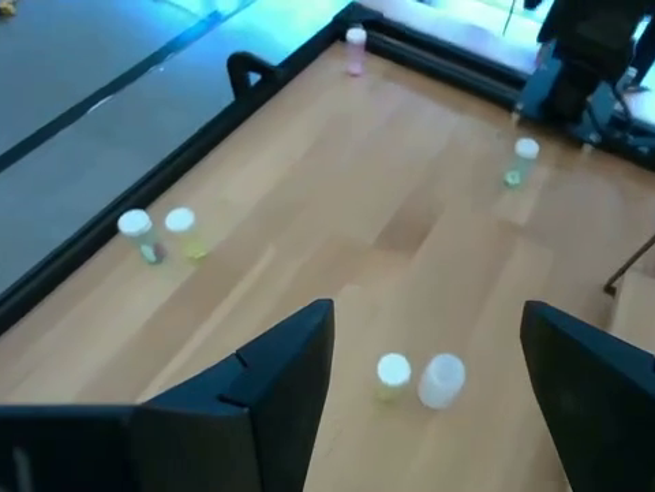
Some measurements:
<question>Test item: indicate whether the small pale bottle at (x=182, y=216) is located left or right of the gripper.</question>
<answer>Left, judging by the image.</answer>
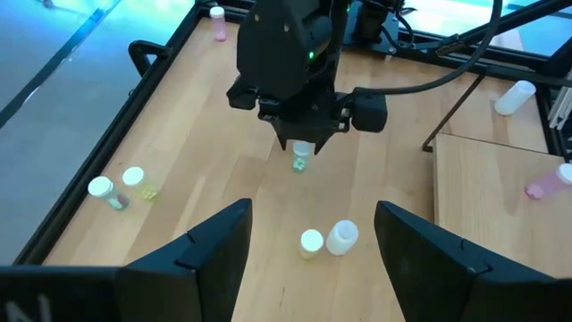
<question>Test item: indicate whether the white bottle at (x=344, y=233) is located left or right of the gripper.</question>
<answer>Right, judging by the image.</answer>
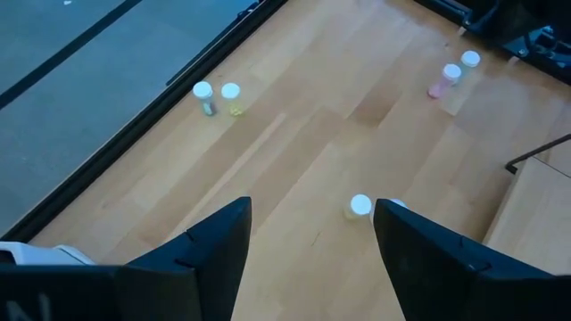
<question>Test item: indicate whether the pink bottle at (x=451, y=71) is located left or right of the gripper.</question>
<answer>Right, judging by the image.</answer>
